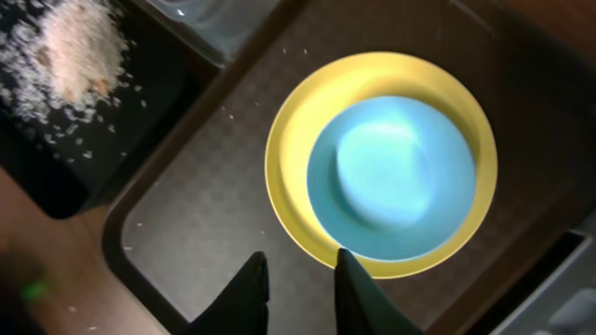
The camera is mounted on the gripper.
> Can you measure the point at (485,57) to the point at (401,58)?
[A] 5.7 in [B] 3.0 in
[B]
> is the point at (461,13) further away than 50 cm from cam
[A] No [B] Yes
[A]
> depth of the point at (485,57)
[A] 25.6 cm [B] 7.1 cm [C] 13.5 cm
[A]
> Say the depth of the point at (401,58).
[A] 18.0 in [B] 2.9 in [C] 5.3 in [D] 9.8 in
[D]
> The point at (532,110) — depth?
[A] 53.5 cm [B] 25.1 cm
[B]
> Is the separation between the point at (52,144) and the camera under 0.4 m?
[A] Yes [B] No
[A]
